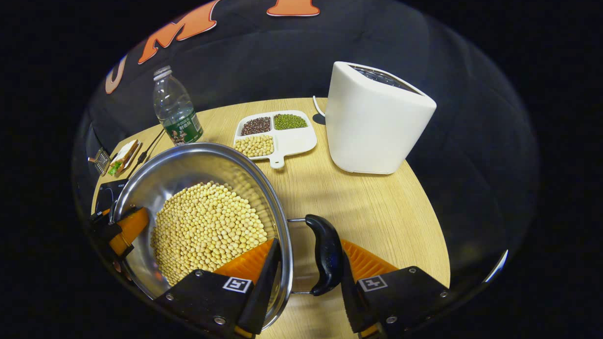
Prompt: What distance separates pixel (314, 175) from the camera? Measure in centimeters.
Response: Approximately 22.9 cm.

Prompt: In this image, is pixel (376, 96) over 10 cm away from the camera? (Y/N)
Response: Y

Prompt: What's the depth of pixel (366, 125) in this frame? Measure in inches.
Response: Depth: 6.2 in.

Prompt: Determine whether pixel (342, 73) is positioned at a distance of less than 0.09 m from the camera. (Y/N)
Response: N

